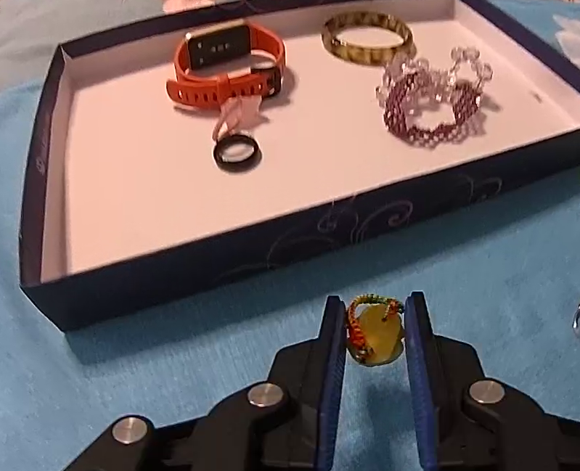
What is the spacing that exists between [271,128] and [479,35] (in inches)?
7.34

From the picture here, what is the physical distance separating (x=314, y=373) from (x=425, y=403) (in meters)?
0.03

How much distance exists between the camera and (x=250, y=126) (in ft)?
0.75

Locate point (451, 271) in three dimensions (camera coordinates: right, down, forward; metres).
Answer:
(0.064, 0.015, 0.171)

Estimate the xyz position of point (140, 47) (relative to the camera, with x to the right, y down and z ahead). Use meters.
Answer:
(-0.102, -0.118, 0.262)

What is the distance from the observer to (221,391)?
14.6cm

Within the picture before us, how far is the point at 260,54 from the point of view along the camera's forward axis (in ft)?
0.89

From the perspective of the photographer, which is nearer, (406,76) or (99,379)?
(99,379)

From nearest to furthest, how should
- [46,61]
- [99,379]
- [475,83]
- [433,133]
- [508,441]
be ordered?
1. [508,441]
2. [99,379]
3. [433,133]
4. [475,83]
5. [46,61]

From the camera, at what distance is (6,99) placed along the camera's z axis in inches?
10.02

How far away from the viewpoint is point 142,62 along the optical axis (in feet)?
0.88

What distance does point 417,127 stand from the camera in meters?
0.22

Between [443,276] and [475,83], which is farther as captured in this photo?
[475,83]

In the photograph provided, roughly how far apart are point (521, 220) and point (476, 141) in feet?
0.18

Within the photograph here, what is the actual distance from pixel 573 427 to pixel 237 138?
0.623ft

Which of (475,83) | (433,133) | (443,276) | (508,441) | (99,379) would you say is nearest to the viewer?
(508,441)

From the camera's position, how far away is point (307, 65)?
0.860ft

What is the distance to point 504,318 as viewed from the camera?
0.511ft

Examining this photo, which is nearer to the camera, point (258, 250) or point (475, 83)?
point (258, 250)

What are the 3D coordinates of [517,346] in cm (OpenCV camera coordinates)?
(8.3, 4.4, 14.8)

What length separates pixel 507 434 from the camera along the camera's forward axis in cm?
6.5

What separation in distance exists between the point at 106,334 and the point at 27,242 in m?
0.05
